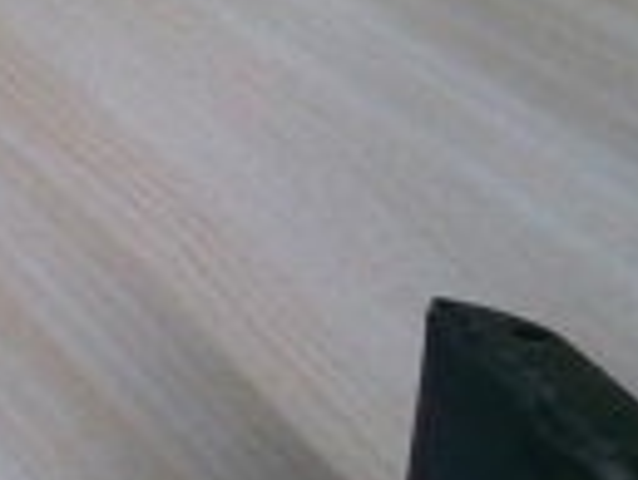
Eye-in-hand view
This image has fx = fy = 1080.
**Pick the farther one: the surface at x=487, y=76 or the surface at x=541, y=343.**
The surface at x=487, y=76 is further.

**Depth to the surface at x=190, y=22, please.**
It's roughly 16.9 cm from the lens.

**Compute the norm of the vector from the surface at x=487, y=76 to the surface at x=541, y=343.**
It comes to 7.3 cm.

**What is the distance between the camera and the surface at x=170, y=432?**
About 14.3 cm from the camera.

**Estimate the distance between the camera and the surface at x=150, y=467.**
I'd say 14.1 cm.

